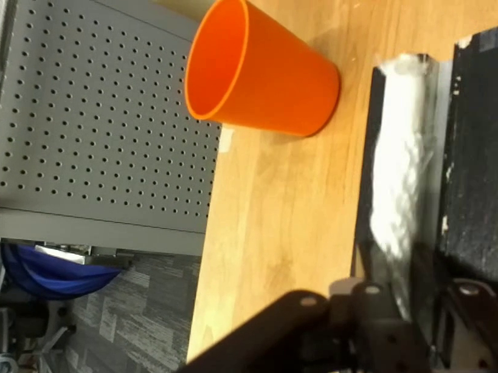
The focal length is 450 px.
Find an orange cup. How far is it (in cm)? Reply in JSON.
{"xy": [260, 84], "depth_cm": 26.1}
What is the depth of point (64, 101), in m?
0.827
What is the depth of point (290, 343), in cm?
10.5
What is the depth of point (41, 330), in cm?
385.5
